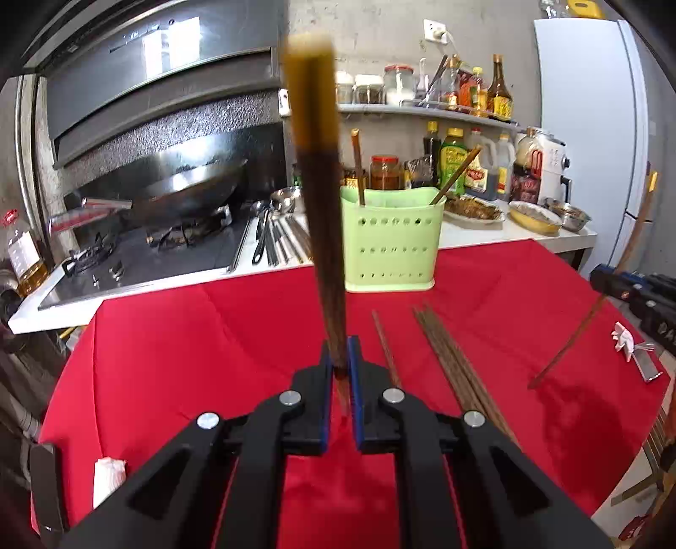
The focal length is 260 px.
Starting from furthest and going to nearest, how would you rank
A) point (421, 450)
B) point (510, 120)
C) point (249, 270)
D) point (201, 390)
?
1. point (510, 120)
2. point (249, 270)
3. point (201, 390)
4. point (421, 450)

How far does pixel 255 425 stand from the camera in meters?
0.064

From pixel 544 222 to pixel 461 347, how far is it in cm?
54.1

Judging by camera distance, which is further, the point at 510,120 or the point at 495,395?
the point at 510,120

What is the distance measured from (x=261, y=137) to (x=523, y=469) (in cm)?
84.6

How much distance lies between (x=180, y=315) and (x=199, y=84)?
0.661 metres

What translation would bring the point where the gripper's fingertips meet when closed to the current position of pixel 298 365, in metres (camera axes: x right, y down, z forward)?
(-0.042, 0.054, 0.145)

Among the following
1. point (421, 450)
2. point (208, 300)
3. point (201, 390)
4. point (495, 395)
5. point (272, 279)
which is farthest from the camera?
point (272, 279)

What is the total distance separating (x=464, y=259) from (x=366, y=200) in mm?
222

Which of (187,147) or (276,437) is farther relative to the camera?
(187,147)

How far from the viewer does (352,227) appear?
326 mm

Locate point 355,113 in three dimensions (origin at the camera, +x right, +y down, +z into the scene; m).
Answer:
(0.054, -0.526, 0.677)

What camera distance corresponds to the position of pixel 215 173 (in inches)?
25.44

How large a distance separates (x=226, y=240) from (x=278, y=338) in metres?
0.339

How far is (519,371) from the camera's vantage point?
0.238 metres

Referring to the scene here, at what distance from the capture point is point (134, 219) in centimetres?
41.7

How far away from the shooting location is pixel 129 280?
433mm

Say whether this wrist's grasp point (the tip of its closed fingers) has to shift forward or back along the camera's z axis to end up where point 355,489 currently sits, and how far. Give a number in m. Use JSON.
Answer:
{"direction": "forward", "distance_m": 0.032}

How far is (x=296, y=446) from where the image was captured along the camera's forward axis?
6.4 centimetres

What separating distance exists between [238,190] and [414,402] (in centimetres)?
82.8

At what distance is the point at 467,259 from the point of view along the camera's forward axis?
441mm

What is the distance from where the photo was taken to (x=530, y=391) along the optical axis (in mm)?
213

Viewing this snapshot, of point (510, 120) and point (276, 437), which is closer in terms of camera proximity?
point (276, 437)

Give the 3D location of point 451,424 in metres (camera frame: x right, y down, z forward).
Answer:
(0.036, 0.044, 0.068)

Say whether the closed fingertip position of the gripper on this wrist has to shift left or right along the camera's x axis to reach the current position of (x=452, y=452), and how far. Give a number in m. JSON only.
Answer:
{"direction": "right", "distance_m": 0.034}

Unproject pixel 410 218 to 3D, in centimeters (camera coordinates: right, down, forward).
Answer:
(9.3, -8.4, 31.5)

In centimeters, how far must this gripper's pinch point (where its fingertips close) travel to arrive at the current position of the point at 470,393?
18.0
